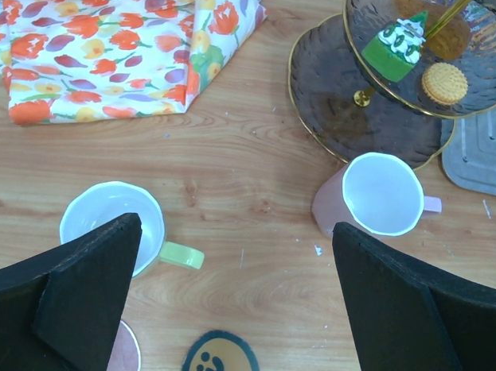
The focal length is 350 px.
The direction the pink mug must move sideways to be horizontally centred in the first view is left.
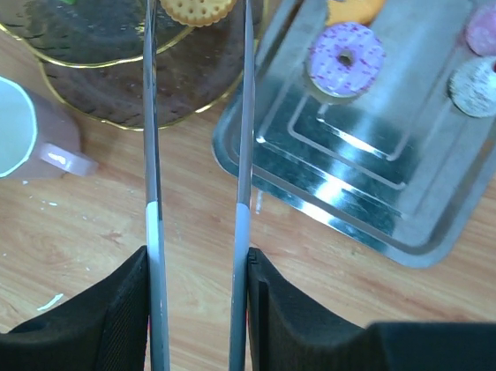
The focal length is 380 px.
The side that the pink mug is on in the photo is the left.
